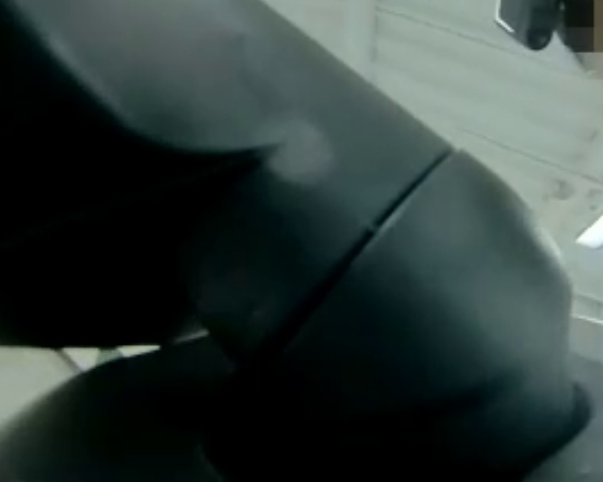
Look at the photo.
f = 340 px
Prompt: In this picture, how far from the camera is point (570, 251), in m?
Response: 2.43 metres

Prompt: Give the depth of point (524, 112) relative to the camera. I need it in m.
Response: 1.71 metres

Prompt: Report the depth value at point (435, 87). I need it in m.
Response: 1.97 metres

